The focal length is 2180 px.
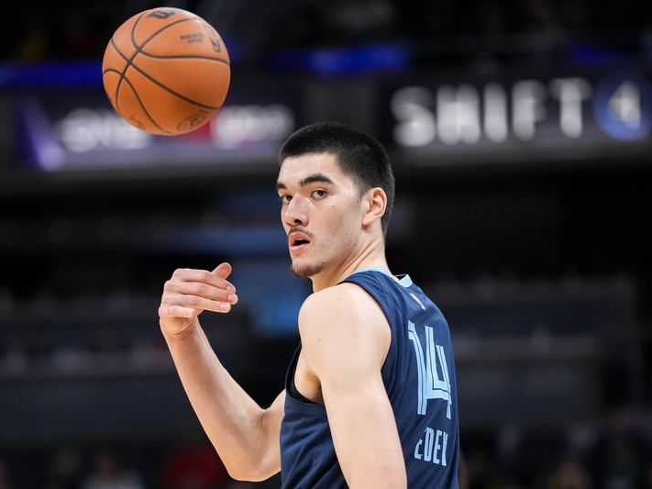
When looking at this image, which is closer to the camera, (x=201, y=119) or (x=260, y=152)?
(x=201, y=119)

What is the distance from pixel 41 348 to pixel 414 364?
21978 mm

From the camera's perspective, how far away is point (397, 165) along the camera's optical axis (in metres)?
28.8

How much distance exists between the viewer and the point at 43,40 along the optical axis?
32.1 m

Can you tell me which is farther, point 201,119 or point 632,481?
point 632,481

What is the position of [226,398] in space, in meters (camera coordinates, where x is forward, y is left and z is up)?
(6.50, 0.30, -0.46)

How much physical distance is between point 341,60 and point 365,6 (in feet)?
8.16

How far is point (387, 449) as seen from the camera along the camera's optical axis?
4.69 m

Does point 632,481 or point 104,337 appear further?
point 104,337

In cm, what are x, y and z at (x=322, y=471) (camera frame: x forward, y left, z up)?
(521, 1, -54)

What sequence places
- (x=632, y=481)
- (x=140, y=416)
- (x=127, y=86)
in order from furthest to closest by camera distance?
1. (x=140, y=416)
2. (x=632, y=481)
3. (x=127, y=86)

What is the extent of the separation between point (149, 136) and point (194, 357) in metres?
23.9

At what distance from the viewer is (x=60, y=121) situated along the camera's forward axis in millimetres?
30084

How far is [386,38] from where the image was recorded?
1192 inches

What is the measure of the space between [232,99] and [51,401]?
19.3 ft

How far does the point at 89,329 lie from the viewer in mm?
28442

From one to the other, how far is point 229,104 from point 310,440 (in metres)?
24.1

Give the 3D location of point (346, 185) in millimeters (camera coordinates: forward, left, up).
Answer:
(5605, -52, 151)

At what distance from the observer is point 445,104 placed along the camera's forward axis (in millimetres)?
28295

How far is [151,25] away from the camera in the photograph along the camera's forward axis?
7329 millimetres

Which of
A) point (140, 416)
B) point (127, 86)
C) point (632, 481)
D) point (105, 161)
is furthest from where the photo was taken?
point (105, 161)

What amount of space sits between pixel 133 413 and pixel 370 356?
20.4m

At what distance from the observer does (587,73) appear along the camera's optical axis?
90.6ft
